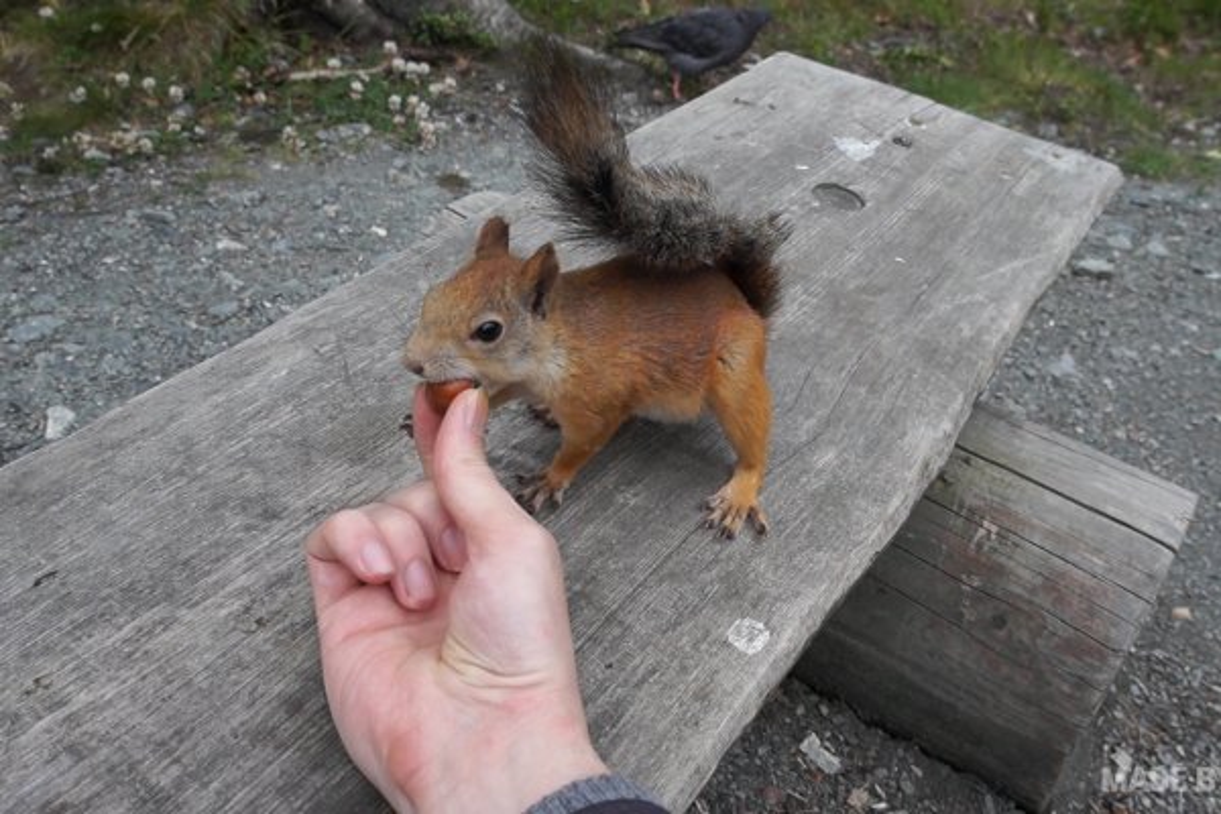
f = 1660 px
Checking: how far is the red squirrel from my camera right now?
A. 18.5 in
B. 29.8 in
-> B
